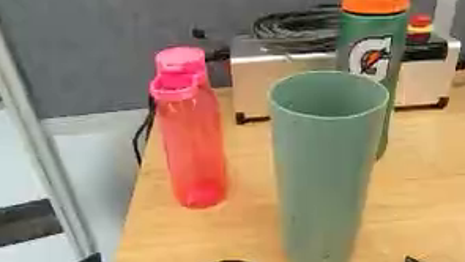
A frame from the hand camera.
The pink bottle, length end to end, in centimeters? A rough figure will do. Number only.
18
Need depth of the cup from the camera. (Unit: centimeters) A rough figure will do. Number only.
26
Can I get the width of the pink bottle, in centimeters? A rough figure will do. Number only.
6
